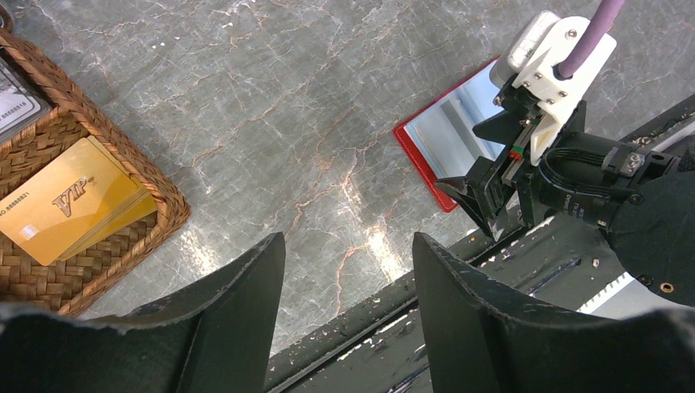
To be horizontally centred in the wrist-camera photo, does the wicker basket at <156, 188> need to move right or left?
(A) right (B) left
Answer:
(A) right
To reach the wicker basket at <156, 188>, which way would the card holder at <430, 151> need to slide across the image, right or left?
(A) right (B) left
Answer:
(B) left
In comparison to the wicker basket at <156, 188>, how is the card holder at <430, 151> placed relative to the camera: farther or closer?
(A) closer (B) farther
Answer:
(B) farther
